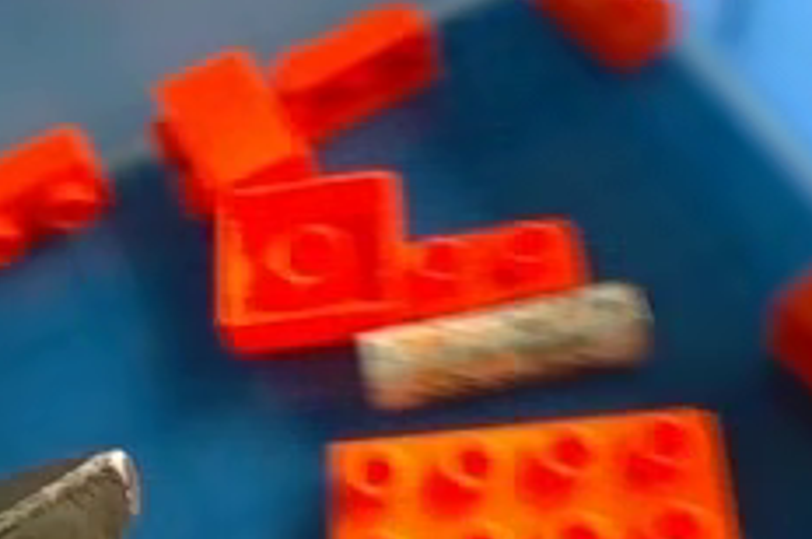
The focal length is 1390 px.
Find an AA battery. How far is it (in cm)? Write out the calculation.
Location: (579, 330)
Edge pixels: (361, 373), (649, 317)
Span in pixels = sqrt((649 - 361)^2 + (373 - 317)^2) = 293 px
Actual span: about 4.9 cm
Distance = focal length * actual span / span in pixels = 1390 * 4.9 / 293 = 23.2 cm
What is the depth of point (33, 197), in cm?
24.9
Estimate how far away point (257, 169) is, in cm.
24.6
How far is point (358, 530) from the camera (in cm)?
21.2
